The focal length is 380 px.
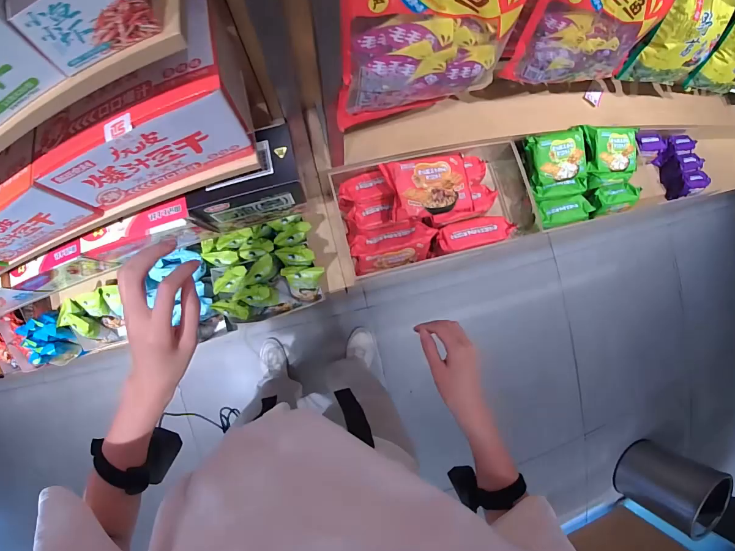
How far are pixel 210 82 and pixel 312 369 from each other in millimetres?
1221

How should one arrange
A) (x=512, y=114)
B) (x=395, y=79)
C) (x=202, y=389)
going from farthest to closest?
(x=202, y=389) > (x=512, y=114) > (x=395, y=79)

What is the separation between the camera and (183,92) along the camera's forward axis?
246 mm

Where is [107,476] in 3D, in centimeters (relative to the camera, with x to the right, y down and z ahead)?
(-25.4, 19.7, 26.5)

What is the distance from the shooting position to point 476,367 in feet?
1.424

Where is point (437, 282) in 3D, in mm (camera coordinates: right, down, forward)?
(272, 27, 1444)

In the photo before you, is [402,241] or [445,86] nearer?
[445,86]

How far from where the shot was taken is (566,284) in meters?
1.519

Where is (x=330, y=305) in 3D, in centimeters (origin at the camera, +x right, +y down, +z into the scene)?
(-14.0, 11.3, 143.0)

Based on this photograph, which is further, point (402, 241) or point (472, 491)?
point (402, 241)

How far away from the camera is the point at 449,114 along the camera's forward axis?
2.305ft

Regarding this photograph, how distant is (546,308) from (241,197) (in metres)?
1.400

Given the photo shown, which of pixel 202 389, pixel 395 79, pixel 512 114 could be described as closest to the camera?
pixel 395 79

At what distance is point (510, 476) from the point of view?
1.286ft

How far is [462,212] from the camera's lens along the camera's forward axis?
27.89 inches

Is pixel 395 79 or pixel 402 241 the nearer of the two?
pixel 395 79

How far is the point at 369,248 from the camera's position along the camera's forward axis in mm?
708

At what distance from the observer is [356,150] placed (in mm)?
688

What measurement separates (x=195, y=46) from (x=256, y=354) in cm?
126.7

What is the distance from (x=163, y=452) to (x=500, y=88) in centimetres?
87.3

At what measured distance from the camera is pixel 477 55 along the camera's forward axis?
38.8 cm

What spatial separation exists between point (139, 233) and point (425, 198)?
0.477 meters

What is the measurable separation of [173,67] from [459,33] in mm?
301
